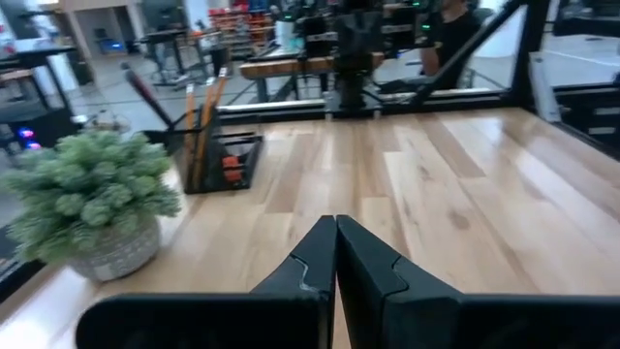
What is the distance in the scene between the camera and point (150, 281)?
32.0 centimetres

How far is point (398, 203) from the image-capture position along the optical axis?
0.40 m

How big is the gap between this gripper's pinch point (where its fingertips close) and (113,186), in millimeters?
260

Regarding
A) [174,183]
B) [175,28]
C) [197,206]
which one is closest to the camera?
[197,206]

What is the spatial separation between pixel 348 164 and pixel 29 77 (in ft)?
13.37

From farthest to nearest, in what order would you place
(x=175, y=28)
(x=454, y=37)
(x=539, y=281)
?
(x=175, y=28)
(x=454, y=37)
(x=539, y=281)

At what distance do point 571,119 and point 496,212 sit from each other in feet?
1.62

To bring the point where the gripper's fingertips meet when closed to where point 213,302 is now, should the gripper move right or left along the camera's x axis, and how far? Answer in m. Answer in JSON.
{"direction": "left", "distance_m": 0.021}

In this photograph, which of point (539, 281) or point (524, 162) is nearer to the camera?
point (539, 281)

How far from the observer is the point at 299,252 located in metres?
0.07

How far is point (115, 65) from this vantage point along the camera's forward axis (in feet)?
14.19

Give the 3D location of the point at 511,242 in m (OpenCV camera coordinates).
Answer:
(0.205, 0.068, 0.319)

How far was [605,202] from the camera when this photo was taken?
362 mm

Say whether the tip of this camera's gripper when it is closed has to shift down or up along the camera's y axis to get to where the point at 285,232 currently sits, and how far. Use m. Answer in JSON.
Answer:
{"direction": "down", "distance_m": 0.046}

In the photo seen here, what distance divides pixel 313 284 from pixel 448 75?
70.2cm

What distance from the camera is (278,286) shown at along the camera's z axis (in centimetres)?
6.0

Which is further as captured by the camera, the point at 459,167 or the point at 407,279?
the point at 459,167

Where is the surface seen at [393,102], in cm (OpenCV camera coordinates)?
(18.4, -16.7, 70.3)

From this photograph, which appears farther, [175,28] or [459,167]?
[175,28]

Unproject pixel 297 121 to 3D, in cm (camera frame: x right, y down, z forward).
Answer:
(-3.2, -12.7, 72.8)

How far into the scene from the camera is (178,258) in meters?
0.35

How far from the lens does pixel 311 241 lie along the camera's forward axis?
8.2 cm

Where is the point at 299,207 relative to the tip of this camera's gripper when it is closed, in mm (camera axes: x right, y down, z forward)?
(-26, 22, 305)

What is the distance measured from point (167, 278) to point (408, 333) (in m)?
0.33

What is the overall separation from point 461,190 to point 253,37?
4526mm

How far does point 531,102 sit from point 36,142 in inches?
143.64

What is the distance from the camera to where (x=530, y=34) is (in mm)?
608
